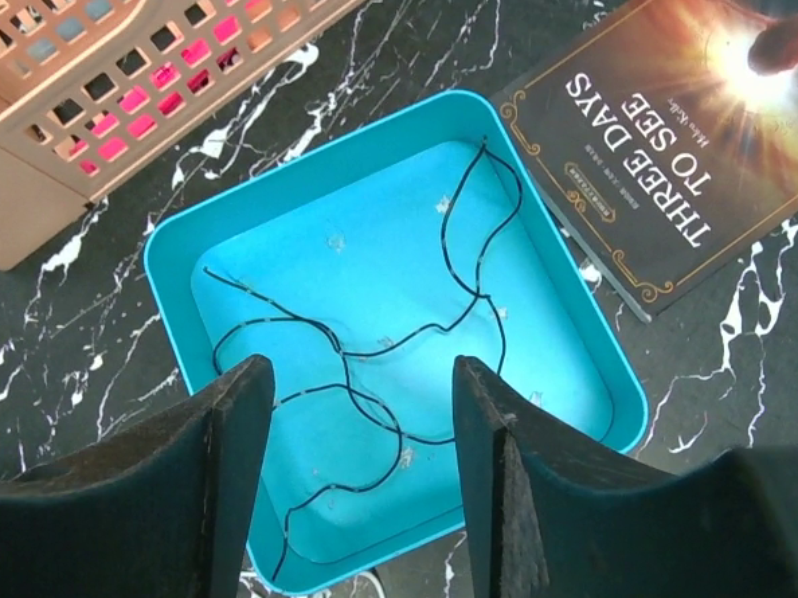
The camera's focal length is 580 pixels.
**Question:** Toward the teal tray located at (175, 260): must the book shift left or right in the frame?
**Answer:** left

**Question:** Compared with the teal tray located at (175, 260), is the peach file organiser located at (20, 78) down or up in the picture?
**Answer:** up

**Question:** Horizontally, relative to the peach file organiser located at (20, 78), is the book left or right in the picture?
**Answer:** right

